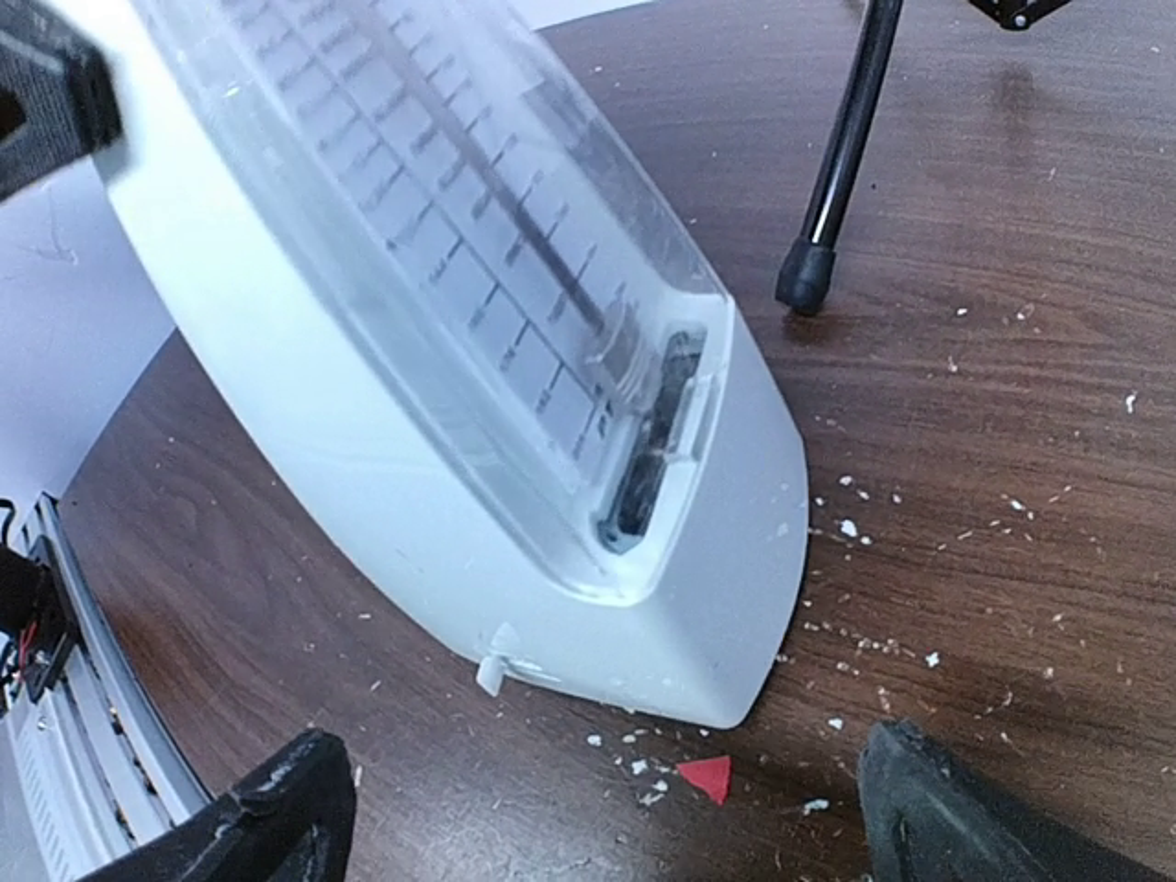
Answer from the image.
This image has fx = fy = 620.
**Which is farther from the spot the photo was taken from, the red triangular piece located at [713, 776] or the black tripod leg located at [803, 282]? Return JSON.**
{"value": "black tripod leg"}

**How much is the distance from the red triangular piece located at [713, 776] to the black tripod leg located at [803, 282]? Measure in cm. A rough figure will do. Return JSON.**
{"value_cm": 16}

